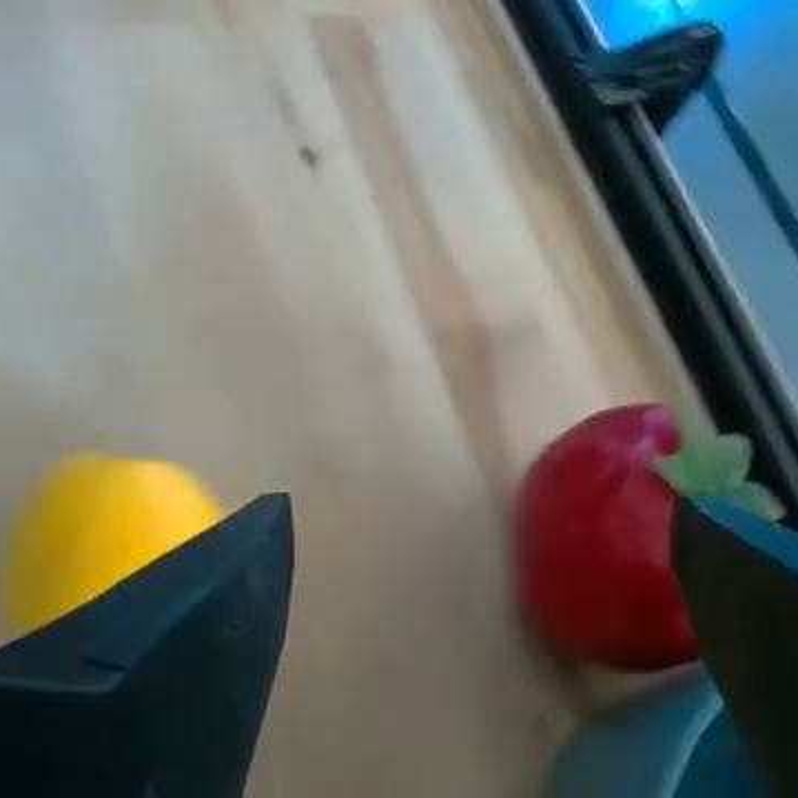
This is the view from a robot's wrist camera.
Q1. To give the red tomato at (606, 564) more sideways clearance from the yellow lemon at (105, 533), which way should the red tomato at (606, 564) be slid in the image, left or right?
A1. Right.

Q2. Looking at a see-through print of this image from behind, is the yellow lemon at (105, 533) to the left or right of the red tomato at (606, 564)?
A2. Right.

